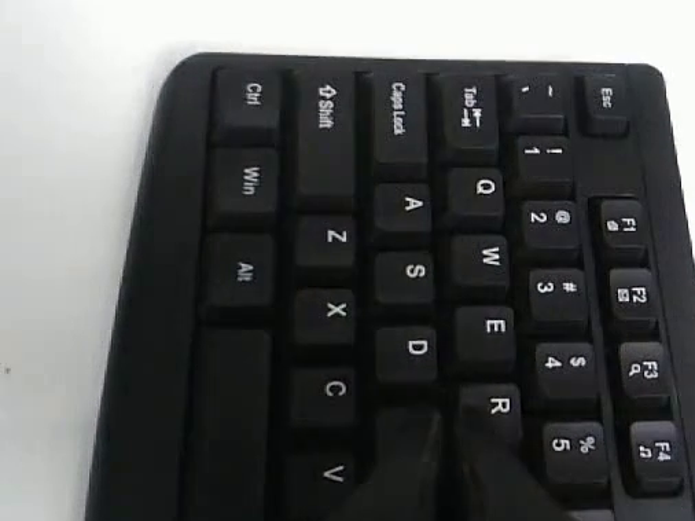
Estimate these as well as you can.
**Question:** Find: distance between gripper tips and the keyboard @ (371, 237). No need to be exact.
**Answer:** 3in.

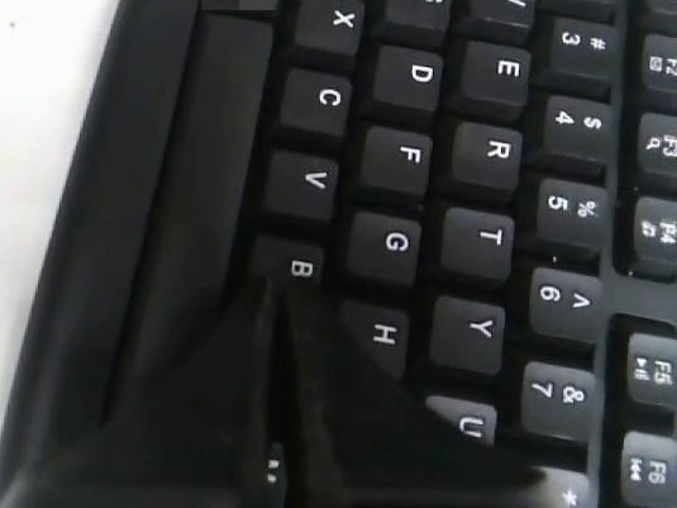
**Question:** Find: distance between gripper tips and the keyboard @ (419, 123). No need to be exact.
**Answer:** 2in.

